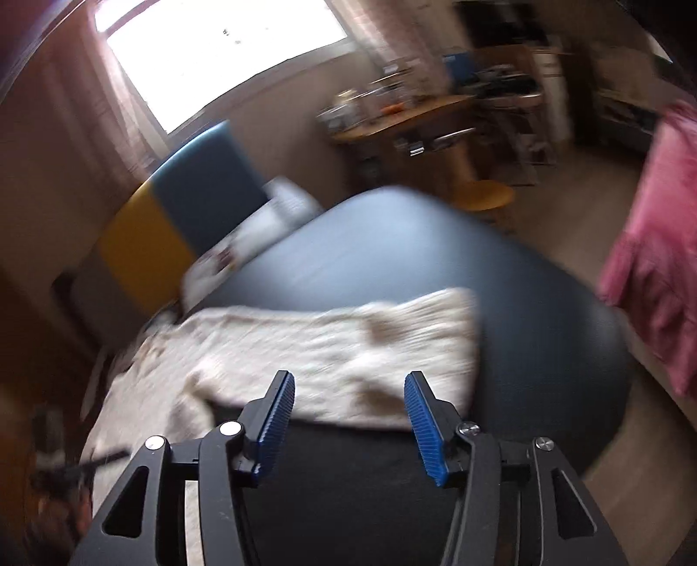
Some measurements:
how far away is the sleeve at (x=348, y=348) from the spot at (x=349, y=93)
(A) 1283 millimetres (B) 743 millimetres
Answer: A
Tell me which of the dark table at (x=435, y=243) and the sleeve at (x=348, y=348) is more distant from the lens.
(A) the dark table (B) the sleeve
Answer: A
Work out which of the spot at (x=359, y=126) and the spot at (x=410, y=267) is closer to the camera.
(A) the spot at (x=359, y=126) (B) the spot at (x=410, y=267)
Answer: B
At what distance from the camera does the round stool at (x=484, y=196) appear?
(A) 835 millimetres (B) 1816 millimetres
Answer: A
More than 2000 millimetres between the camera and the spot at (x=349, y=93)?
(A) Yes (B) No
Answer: B
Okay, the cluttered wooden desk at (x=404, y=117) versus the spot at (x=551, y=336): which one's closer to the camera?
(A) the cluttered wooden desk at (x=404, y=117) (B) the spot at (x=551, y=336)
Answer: B
